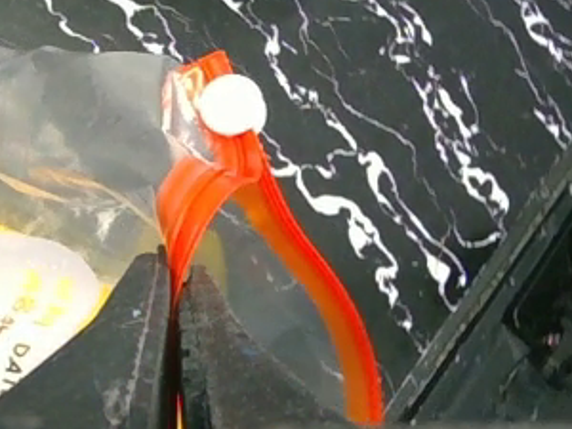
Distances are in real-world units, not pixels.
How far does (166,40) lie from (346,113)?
4.98 inches

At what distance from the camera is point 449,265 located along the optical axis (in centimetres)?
54.3

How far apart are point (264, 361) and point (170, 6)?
413 mm

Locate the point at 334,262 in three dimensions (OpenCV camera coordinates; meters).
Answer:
(0.027, 0.028, 0.496)

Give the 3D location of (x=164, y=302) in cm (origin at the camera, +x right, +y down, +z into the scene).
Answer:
(-1.8, 1.3, 11.9)

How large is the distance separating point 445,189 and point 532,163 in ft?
0.292

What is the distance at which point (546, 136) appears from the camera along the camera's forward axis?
2.049 ft

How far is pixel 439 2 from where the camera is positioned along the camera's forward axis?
60.2cm

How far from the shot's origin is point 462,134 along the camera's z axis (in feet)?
1.900

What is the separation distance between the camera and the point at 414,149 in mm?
552

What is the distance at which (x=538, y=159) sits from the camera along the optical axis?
0.613 meters

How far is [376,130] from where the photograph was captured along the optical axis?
1.770 feet

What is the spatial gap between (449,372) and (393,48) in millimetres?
214

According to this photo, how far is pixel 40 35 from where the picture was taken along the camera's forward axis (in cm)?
43.1

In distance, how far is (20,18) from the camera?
0.427 metres

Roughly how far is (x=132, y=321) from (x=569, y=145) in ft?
1.896

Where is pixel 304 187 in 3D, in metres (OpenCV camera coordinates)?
(0.009, -0.016, 0.499)
